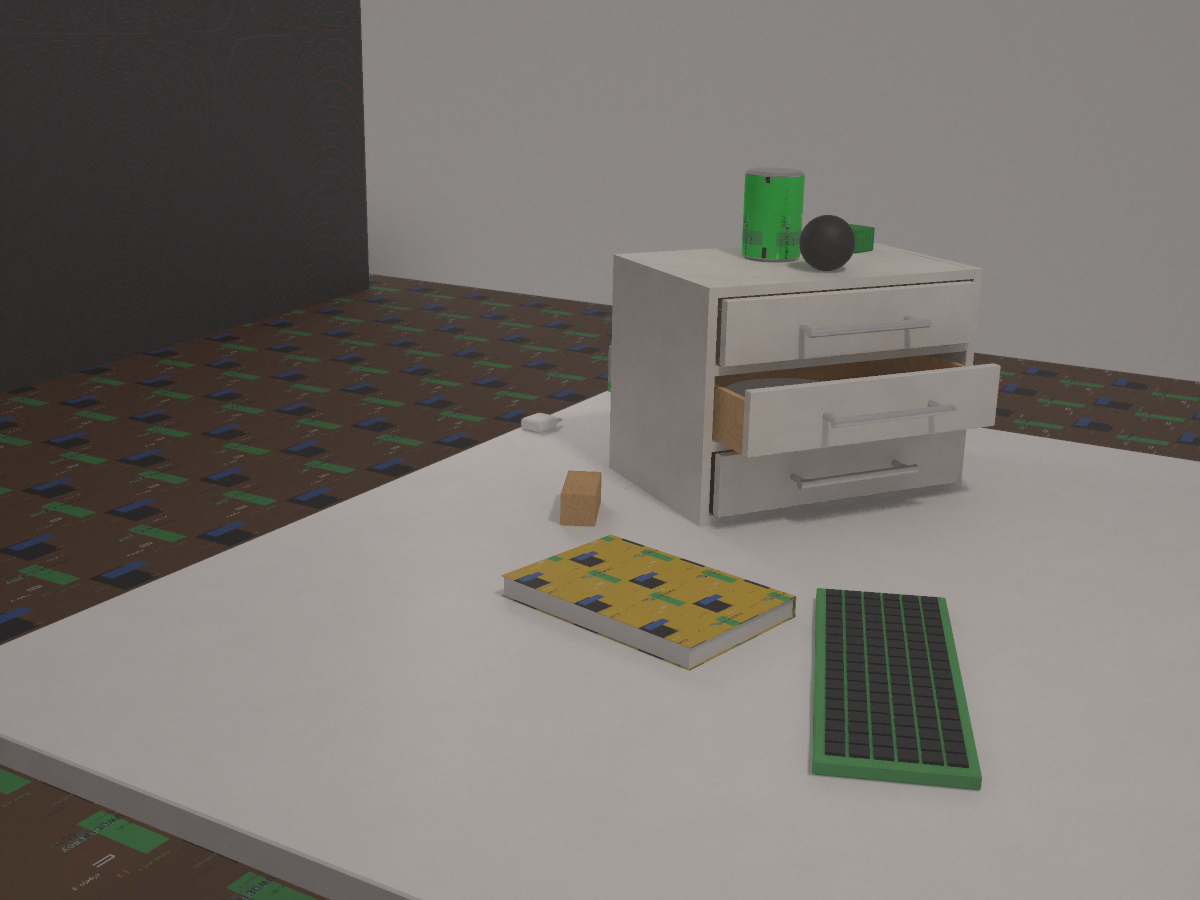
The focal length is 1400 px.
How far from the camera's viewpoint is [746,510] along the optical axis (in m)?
1.652

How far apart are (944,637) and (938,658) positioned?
0.049 meters

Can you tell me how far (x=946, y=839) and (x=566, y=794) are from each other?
0.931ft

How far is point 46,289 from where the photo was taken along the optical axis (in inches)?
207.54

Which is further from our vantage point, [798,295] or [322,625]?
[798,295]

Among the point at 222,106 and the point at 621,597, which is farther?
the point at 222,106

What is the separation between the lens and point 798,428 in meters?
1.579

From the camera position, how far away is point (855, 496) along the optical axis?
1716 millimetres

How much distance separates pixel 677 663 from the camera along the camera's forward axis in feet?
4.225

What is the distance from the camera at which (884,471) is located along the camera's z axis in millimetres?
1681

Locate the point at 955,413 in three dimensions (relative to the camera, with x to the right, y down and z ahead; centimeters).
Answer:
(42.6, -4.4, 167.2)

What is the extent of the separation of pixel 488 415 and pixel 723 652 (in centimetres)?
371.4

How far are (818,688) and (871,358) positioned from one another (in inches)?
22.89

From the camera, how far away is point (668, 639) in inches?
50.67

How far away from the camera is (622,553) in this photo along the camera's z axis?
149.3 centimetres

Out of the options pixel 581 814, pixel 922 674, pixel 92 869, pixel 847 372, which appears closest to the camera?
pixel 581 814

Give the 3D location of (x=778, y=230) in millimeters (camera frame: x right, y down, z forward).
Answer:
(220, -271, 1722)
